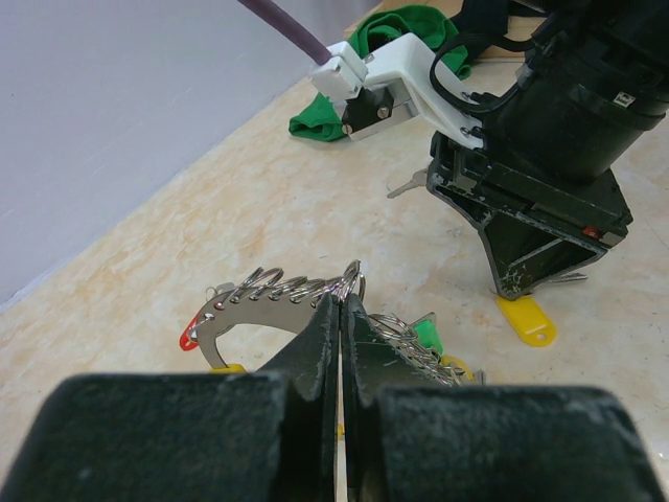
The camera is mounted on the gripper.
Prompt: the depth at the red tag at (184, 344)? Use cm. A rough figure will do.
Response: 35 cm

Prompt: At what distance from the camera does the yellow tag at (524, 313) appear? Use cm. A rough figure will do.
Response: 27 cm

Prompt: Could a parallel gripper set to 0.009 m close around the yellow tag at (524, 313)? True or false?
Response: false

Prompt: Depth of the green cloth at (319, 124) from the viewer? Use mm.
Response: 506 mm

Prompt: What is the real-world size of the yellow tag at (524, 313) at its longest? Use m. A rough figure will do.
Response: 0.03 m

